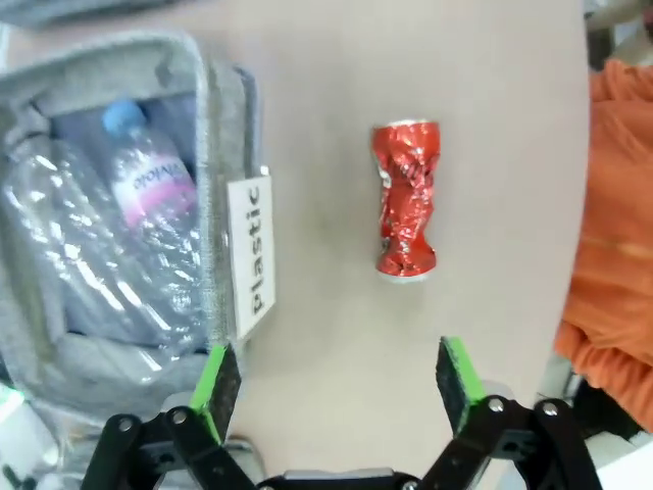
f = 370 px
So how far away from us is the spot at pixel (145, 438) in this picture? roughly 8.5 cm
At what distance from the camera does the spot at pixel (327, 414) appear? roughly 35.7 cm
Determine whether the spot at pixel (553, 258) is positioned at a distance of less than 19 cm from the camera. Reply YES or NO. NO
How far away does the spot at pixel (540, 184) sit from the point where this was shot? roughly 31.3 cm
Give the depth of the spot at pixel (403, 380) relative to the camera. roughly 35.4 cm
